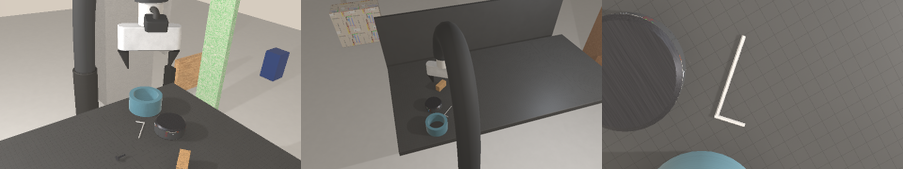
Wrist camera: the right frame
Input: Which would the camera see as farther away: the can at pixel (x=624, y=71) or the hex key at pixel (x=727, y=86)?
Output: the hex key
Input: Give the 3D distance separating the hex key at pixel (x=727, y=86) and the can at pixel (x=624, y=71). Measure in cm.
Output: 8.2 cm
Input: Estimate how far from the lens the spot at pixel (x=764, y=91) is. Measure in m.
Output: 0.317 m
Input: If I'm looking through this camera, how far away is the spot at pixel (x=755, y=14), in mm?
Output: 303 mm
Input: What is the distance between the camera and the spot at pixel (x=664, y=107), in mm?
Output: 277 mm
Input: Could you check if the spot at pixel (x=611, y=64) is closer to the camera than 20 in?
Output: yes
